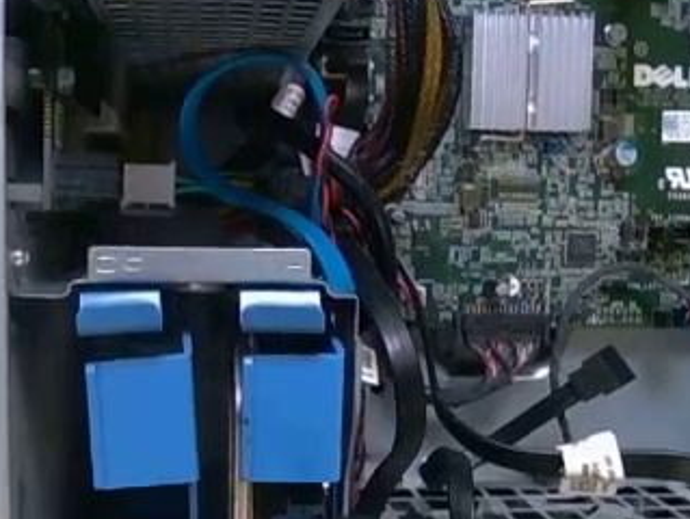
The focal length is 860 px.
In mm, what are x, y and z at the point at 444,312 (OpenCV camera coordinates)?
(35, 19, 316)

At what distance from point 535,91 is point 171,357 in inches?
7.54

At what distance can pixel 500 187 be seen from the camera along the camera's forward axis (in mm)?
317

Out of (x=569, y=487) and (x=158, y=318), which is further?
(x=569, y=487)

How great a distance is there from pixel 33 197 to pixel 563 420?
0.688 ft

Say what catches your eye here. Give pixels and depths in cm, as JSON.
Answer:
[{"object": "disk", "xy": [293, 407], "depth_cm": 17.1}, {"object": "grey drive cage", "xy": [210, 267], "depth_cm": 16.7}]

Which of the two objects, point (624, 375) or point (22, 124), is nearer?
point (22, 124)

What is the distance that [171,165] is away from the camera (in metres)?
0.219

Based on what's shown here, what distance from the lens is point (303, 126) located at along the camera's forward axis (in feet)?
0.755

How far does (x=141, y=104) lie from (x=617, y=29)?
0.177 m

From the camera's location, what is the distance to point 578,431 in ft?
1.109

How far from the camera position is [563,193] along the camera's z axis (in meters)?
0.321

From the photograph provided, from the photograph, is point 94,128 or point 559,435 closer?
point 94,128

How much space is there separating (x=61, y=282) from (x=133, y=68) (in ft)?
0.261

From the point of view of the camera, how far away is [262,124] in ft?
0.793

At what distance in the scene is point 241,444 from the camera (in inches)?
6.74

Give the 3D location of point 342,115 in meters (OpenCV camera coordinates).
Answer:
(-0.001, -0.046, 0.278)

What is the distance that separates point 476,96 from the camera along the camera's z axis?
0.305m
